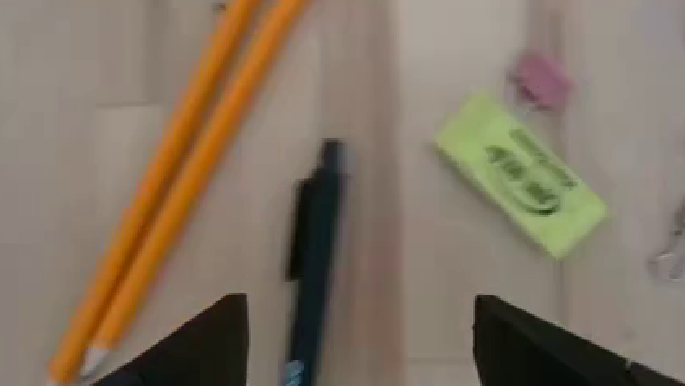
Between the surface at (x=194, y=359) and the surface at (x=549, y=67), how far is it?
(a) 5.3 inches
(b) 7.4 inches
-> a
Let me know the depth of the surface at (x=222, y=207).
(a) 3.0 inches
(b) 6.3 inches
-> b
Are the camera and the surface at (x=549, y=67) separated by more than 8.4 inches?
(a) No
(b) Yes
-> a
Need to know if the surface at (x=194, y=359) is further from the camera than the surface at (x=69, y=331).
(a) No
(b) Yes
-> a
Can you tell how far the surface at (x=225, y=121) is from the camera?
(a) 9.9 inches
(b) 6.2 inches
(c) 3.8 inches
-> b
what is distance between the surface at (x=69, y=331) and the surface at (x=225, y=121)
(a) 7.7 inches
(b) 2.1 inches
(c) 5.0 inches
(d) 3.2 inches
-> d
